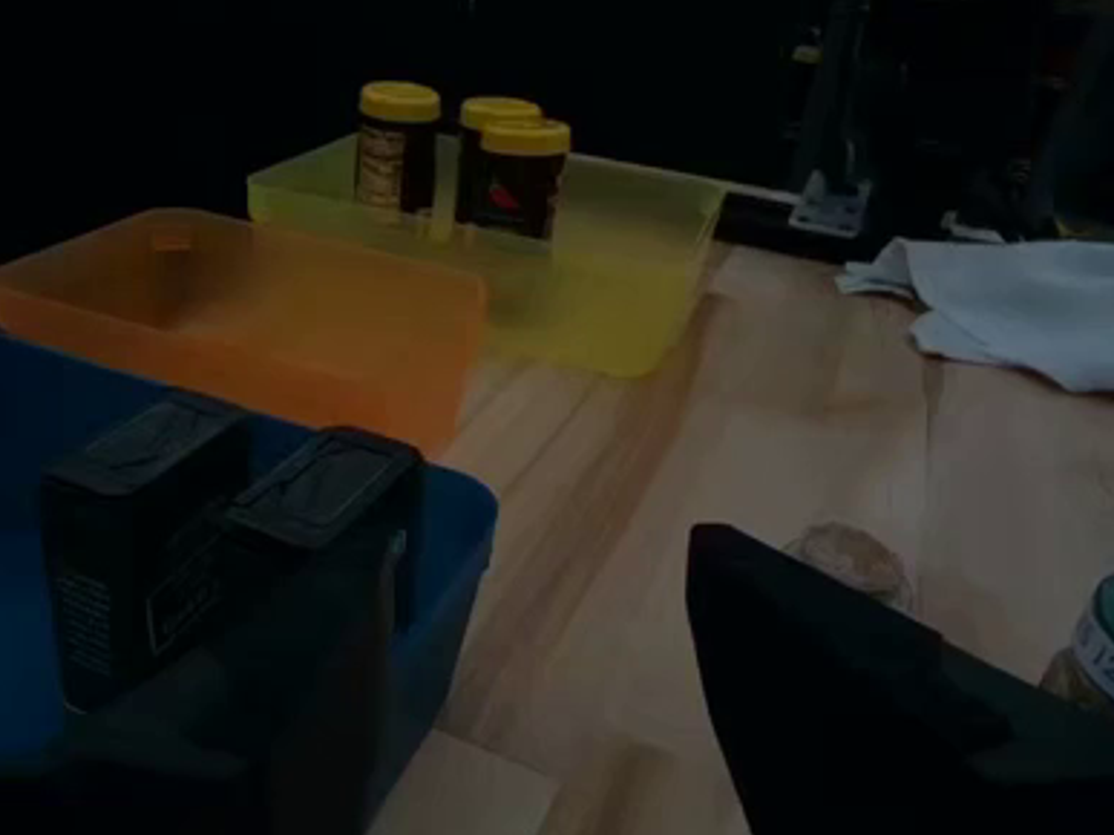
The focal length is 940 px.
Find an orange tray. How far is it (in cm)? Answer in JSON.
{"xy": [318, 329], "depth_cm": 48.2}
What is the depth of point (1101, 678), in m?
0.180
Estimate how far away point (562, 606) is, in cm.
34.2
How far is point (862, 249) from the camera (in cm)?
69.3
